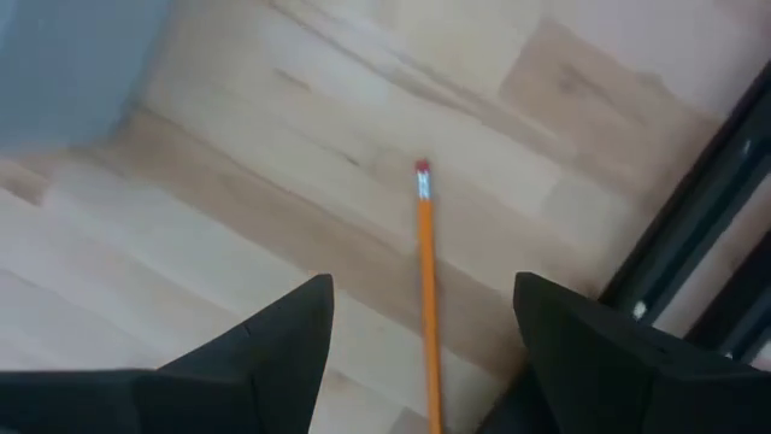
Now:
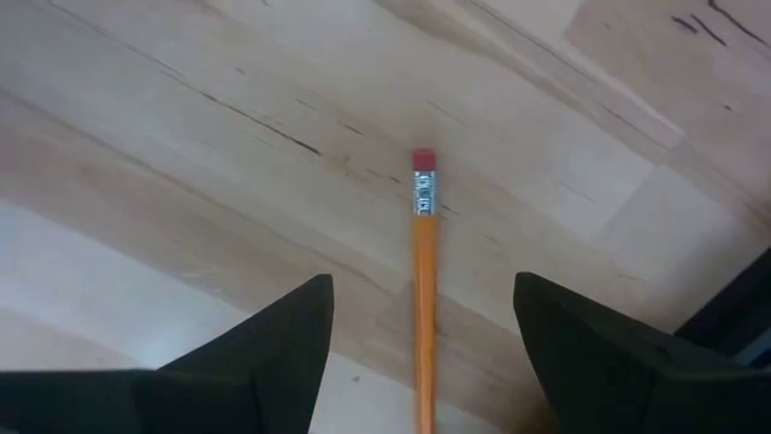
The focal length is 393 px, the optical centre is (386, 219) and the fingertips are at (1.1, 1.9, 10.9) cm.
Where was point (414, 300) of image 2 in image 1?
[420, 263]
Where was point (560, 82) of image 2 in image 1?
[498, 122]
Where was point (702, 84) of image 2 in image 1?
[584, 121]
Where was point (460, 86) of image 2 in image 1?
[440, 123]
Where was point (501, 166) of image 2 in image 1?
[468, 169]
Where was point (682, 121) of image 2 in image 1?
[577, 142]
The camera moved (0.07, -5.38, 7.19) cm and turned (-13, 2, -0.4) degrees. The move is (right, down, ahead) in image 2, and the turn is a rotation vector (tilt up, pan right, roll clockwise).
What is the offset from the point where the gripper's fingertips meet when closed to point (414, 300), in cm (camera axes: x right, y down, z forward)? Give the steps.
In image 1: (420, 263)
Lens distortion: small
With the camera's turn undone = (420, 263) rotated by (13, -2, 0.4) degrees = (406, 174)
Parallax in y = 174 − 300 = -126 px
Pixels from centre = 174 − 219 = -45 px
Depth = (focal length × move down − pixels from centre × move ahead) / parallax = (393 × (-5.38) − (-45) × 7.19) / (-126) = (-2114.34 − (-323.55)) / (-126) = -1790.79 / (-126) = 14.2 cm
Right of the camera = (x − centre x) × depth / focal length = (414 − 386) × 14.2 / 393 = 1.0 cm
Down from the camera = (y − centre y) × depth / focal length = (300 − 219) × 14.2 / 393 = 2.9 cm
Offset = (right, down, depth) − fingertips = (1.0, 2.9, 14.2) − (1.1, 1.9, 10.9) = (-0.1, 1.0, 3.3) cm
Would closing now pinch that exact spot? no
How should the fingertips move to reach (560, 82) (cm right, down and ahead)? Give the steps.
In image 1: (498, 122)
Lens distortion: small
With the camera's turn undone = (498, 122) rotated by (13, -2, 0.4) degrees = (493, 22)
Parallax in x = 493 − 560 = -67 px
Pixels from centre = 493 − 386 = 107 px
Depth = (focal length × move right − pixels from centre × move ahead) / parallax = (393 × 0.07 − 107 × 7.19) / (-67) = (27.51 − 769.33) / (-67) = -741.82 / (-67) = 11.1 cm
Right of the camera = (x − centre x) × depth / focal length = (560 − 386) × 11.1 / 393 = 4.9 cm
Down from the camera = (y − centre y) × depth / focal length = (82 − 219) × 11.1 / 393 = -3.9 cm
Offset = (right, down, depth) − fingertips = (4.9, -3.9, 11.1) − (1.1, 1.9, 10.9) = (3.8, -5.8, 0.2) cm
Would closing now pinch that exact spot? no
